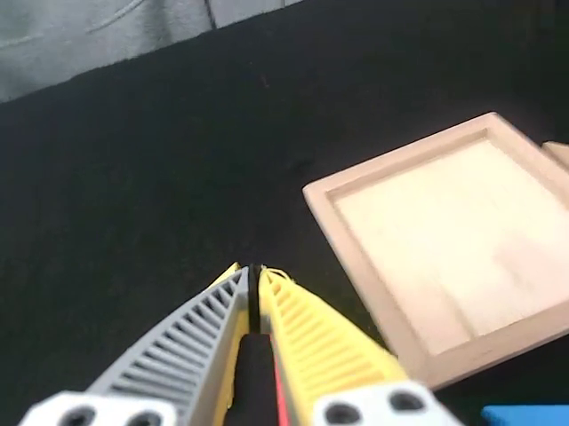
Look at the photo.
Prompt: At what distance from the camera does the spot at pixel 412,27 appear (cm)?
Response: 30.9 centimetres

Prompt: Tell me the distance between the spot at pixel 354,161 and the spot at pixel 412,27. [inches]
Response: 5.5 inches

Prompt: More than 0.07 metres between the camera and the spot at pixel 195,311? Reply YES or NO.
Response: YES

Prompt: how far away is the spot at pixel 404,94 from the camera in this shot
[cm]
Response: 26.3 centimetres

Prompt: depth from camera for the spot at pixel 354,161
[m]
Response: 0.241 metres

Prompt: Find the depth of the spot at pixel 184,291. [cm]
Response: 21.4 centimetres

